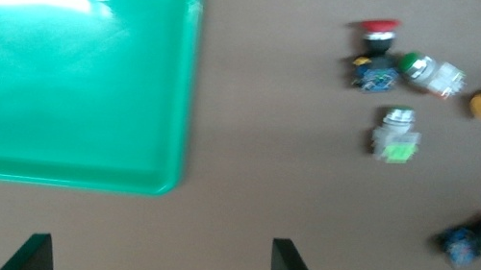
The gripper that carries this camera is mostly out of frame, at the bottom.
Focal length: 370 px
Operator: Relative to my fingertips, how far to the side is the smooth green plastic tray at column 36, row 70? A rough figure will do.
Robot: Probably 16 centimeters left.
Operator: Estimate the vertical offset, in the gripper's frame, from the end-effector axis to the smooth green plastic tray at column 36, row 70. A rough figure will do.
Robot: Shift 9 centimeters up.
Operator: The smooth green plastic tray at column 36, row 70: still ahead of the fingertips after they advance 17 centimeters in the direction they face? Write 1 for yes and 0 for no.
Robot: 1
